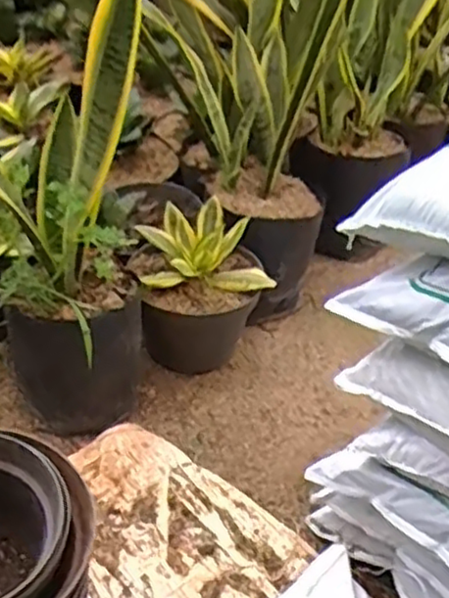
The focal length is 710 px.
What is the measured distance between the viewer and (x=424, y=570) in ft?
2.255

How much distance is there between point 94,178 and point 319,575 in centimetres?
45.5

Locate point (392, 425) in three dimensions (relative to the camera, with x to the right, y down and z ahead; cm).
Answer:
(14.9, 11.4, 64.6)

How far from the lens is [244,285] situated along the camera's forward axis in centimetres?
88.6

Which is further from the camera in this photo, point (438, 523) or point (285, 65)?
point (285, 65)

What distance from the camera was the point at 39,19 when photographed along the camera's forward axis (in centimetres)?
143.3

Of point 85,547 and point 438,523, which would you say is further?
point 438,523

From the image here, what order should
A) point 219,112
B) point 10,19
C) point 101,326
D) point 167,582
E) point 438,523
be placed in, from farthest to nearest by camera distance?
point 10,19 → point 219,112 → point 101,326 → point 167,582 → point 438,523

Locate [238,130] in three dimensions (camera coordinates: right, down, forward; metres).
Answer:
(0.017, -0.218, 0.951)

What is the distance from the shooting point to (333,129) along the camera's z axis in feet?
3.776

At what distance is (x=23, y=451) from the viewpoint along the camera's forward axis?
544 mm

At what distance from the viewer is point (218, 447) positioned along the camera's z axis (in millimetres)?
871

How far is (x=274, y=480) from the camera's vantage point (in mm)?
842

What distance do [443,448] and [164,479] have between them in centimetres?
34.0

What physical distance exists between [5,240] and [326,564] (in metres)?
0.539

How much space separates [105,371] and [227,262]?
0.237m

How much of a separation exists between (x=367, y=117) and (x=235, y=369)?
0.457 m

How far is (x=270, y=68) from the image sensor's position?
39.35 inches

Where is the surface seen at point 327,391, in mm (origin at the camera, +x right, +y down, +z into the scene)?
(137, 124, 959)

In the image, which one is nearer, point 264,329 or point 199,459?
point 199,459

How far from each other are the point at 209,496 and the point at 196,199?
45.1cm

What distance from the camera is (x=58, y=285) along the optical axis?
77.5cm

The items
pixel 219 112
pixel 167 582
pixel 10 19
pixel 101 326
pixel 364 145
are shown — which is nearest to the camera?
pixel 167 582
